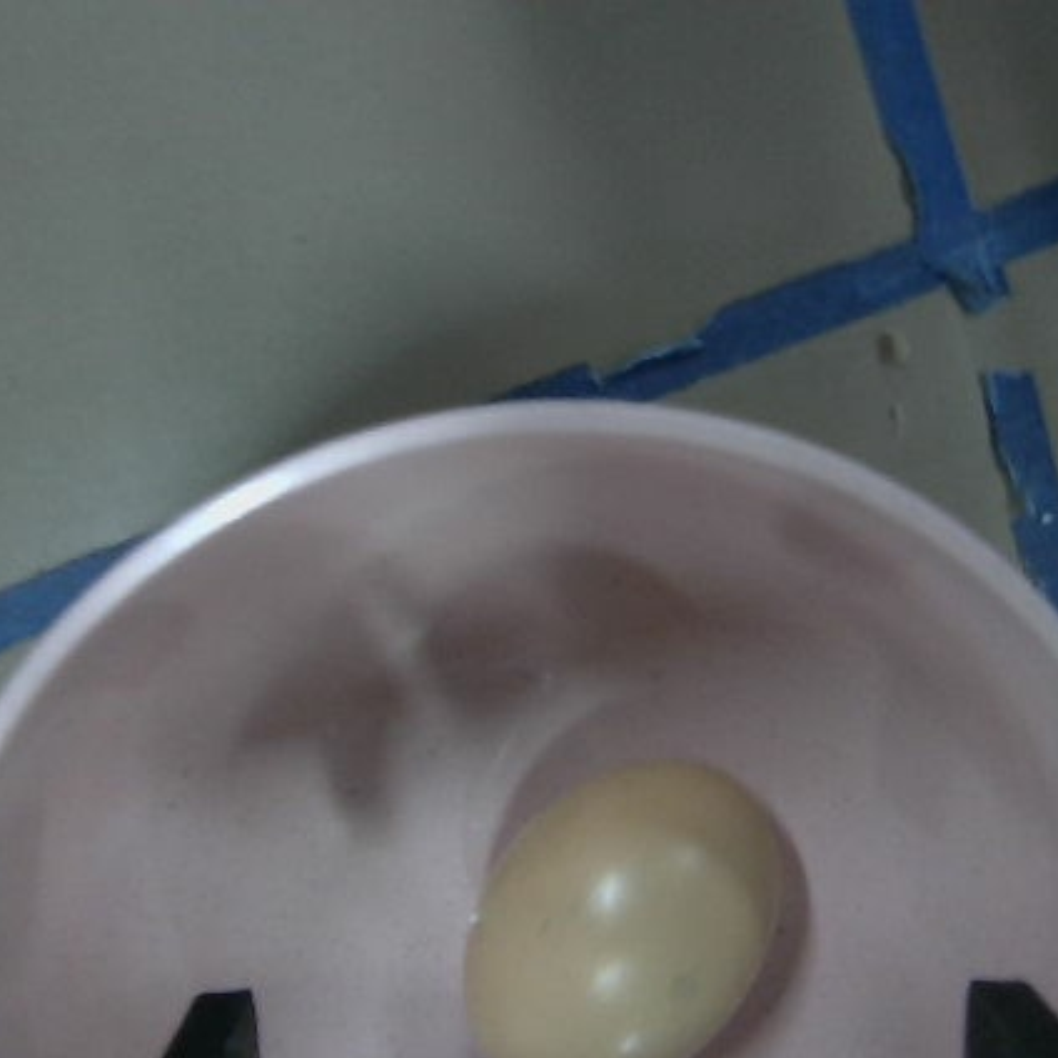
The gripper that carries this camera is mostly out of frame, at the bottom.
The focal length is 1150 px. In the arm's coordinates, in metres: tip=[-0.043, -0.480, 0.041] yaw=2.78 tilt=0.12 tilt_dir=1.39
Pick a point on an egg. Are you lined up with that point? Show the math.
Egg: pixel (625, 917)
Spot straight below the gripper: (595, 972)
Gap right in the picture ≈ 0.004 m
Gap up in the picture ≈ 0.008 m
Picture right, in the arm's axes = (cos(yaw), sin(yaw)) = (cos(2.78), sin(2.78)) = (-0.935, 0.354)
Picture up, in the arm's axes = (-sin(yaw), cos(yaw)) = (-0.354, -0.935)
Move = gap right * picture right + gap up * picture up = 0.004 * (-0.935, 0.354) + 0.008 * (-0.354, -0.935) = (-0.007, -0.006) m
Goal = tip + move = (-0.043, -0.480) + (-0.007, -0.006) = (-0.050, -0.486) m
Distance to move = sqrt((-0.007)^2 + (-0.006)^2) = 0.009 m
Lined up (within 0.02 m)? 0.009 < 0.02, so yes
